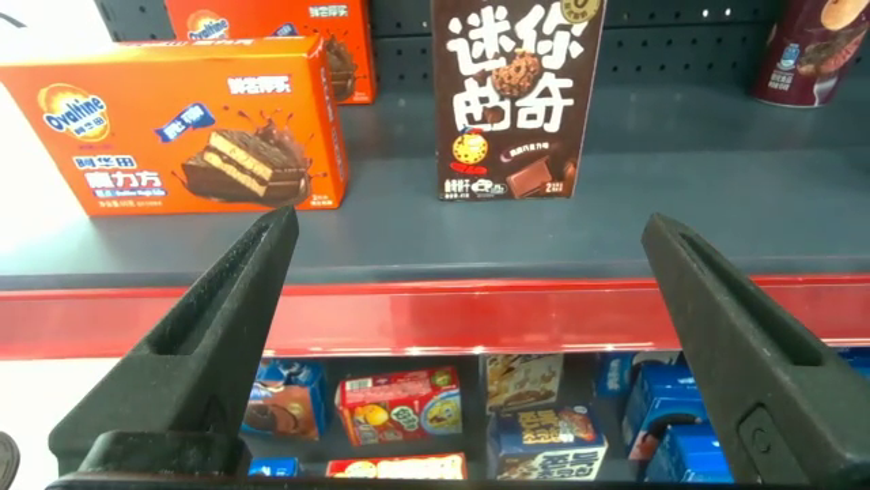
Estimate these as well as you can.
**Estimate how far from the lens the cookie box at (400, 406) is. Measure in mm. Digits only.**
581

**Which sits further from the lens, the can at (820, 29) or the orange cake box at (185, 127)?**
can

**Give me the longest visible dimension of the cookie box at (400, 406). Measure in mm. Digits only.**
158

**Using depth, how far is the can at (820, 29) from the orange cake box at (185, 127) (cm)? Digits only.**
49.9

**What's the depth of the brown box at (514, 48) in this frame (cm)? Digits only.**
23.5

